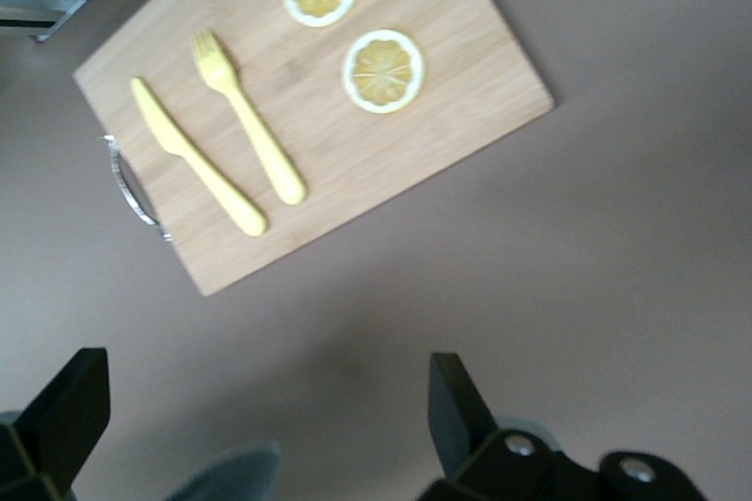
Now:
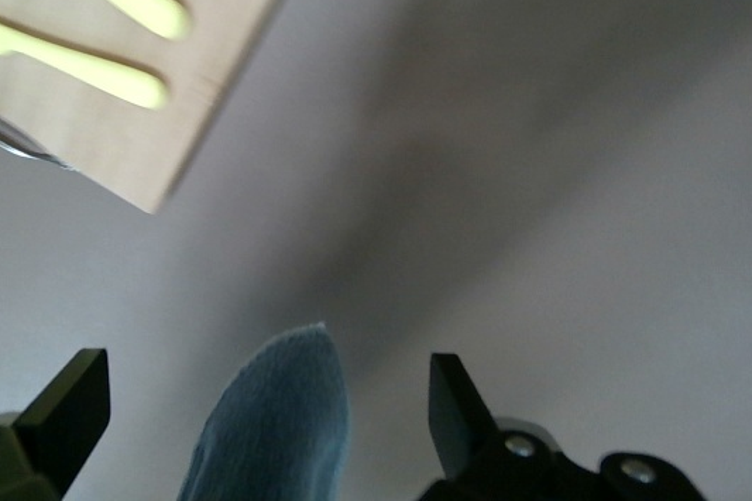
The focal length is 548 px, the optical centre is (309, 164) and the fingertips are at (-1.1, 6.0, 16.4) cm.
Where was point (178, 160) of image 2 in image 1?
[245, 273]
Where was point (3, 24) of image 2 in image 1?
[185, 138]
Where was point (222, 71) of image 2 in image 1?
[307, 238]
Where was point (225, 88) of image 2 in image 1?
[301, 246]
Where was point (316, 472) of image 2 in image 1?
out of view
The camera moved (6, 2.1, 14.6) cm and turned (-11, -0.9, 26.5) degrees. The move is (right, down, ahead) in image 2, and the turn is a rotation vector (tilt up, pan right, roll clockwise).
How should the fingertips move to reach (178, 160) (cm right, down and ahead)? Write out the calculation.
Match in image 1: (245, 273)
Lens distortion: small
Without the rotation = (245, 273) rotated by (11, 0.9, -26.5) degrees = (285, 185)
Disparity in x = 285 - 178 = 107 px
Pixels from centre = 285 - 309 = -24 px
Depth = (focal length * move right - pixels from centre * move ahead) / disparity = (548 * 6 - (-24) * 14.6) / 107 = (3288 - (-350.4)) / 107 = 3638.4 / 107 = 34.0 cm
Right of the camera = (x - centre x) * depth / focal length = (178 - 309) * 34.0 / 548 = -8.1 cm
Down from the camera = (y - centre y) * depth / focal length = (160 - 164) * 34.0 / 548 = -0.2 cm
Offset = (right, down, depth) - fingertips = (-8.1, -0.2, 34.0) - (-1.1, 6.0, 16.4) = (-7.0, -6.2, 17.6) cm
Between the fingers? no
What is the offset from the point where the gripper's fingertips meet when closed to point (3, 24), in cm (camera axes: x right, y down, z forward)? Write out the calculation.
Match in image 1: (185, 138)
Lens distortion: small
Without the rotation = (185, 138) rotated by (11, 0.9, -26.5) degrees = (169, 92)
Disparity in x = 169 - 3 = 166 px
Pixels from centre = 169 - 309 = -140 px
Depth = (focal length * move right - pixels from centre * move ahead) / disparity = (548 * 6 - (-140) * 14.6) / 166 = (3288 - (-2044)) / 166 = 5332 / 166 = 32.1 cm
Right of the camera: about -18.1 cm
Down from the camera: about -8.3 cm
Offset = (right, down, depth) - fingertips = (-18.1, -8.3, 32.1) - (-1.1, 6.0, 16.4) = (-17.0, -14.3, 15.7) cm
Between the fingers? no
